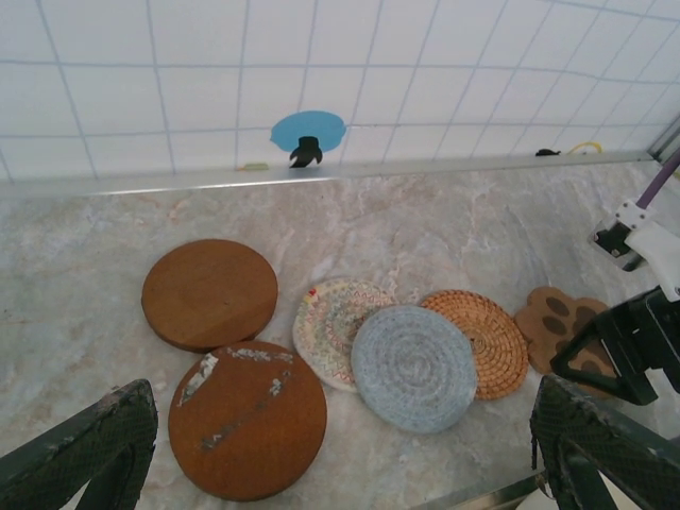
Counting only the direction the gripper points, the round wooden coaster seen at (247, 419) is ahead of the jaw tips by 0.134 metres.
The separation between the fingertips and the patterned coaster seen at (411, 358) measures 0.254 metres.
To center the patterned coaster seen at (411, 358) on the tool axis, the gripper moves 0.057 metres right and 0.156 metres down.
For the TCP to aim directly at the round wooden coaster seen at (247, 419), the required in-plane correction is 0.066 metres left and 0.159 metres down.
